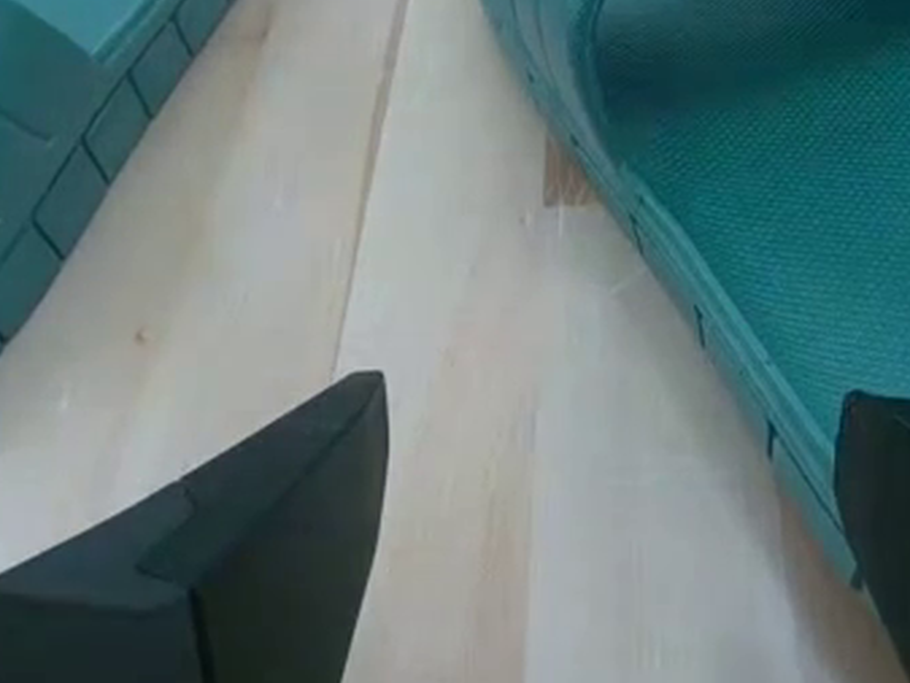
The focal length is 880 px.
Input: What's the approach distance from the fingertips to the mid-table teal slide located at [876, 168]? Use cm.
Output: Around 6.7 centimeters
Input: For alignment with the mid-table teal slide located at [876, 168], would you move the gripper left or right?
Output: Right
